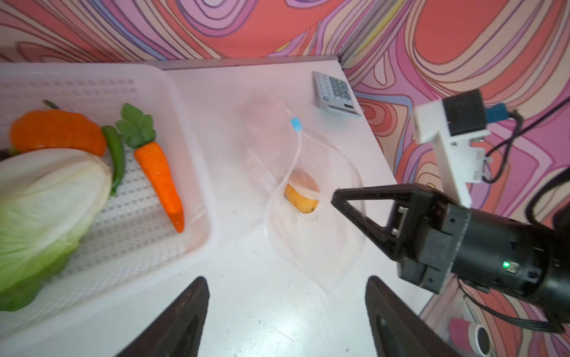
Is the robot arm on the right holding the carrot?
No, it isn't.
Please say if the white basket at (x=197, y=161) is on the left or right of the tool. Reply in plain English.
To bring the tool in line with the white basket at (x=197, y=161), nudge it left.
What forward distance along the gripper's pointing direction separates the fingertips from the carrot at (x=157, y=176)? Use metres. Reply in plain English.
Moving straight along its axis, the tool tip reaches the level of the carrot at (x=157, y=176) after 0.216 m.
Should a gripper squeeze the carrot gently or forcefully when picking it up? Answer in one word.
Gently
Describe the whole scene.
A white surface holds a white basket of vegetables on the left, including a carrot and a pale green leafy one, and a pale curved item with a small golden-brown object in the middle. A black and white robot arm reaches in from the right, and dark gripper fingers show at the bottom edge. Behind the surface is a swirling pattern of pink, red and orange.
